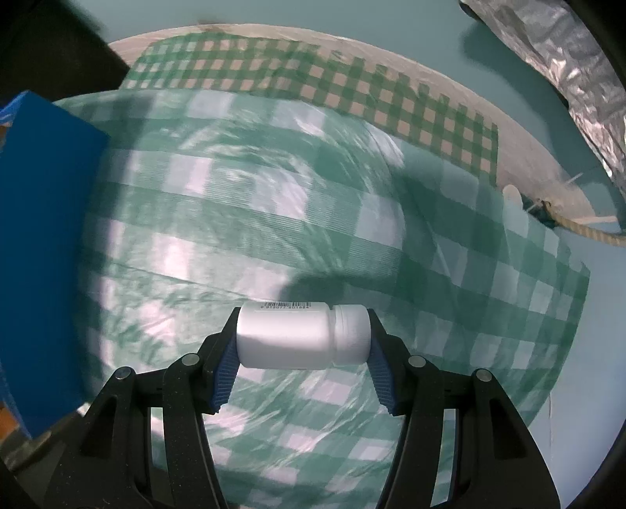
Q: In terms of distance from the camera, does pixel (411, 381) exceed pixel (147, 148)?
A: Nope
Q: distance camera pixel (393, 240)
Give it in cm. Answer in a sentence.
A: Seen from the camera, pixel (393, 240) lies at a depth of 14.7 centimetres.
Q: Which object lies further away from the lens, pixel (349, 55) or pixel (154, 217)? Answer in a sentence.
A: In terms of distance to the camera, between pixel (349, 55) and pixel (154, 217) the larger belongs to pixel (349, 55).
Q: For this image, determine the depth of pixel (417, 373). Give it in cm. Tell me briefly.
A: Measured from the camera, pixel (417, 373) is 6.5 centimetres away.
